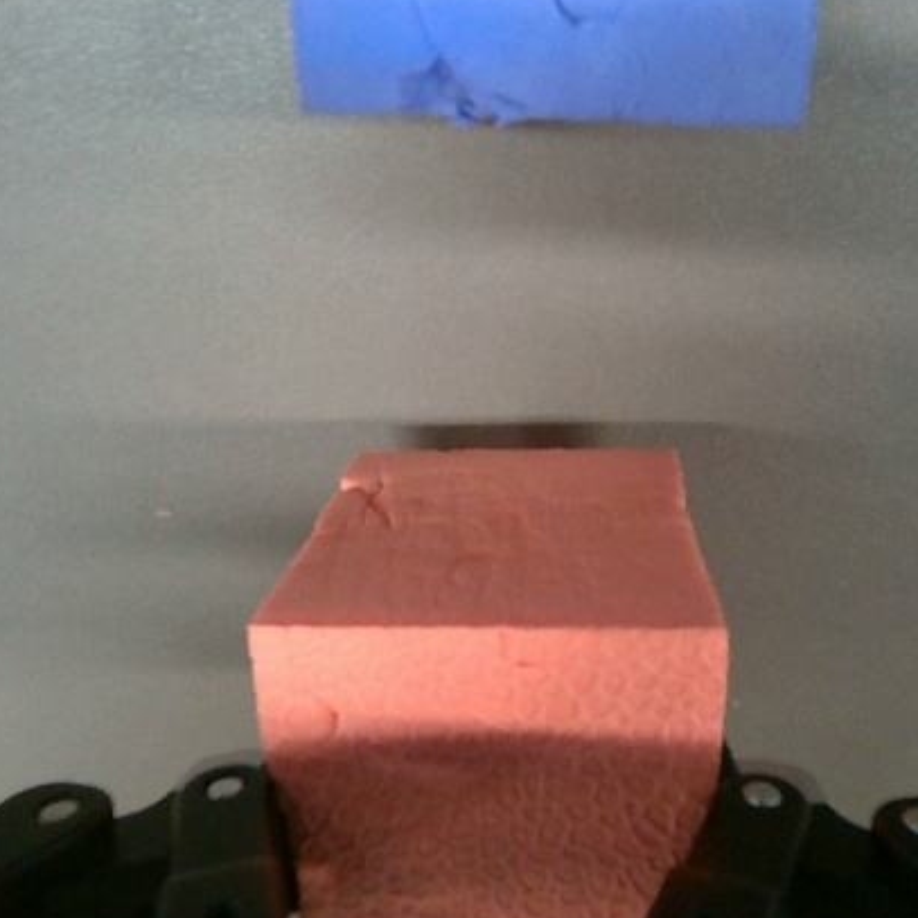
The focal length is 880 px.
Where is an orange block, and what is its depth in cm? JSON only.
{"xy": [490, 646], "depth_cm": 11.0}
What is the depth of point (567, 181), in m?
0.166
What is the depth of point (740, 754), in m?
0.216
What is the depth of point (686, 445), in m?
0.186
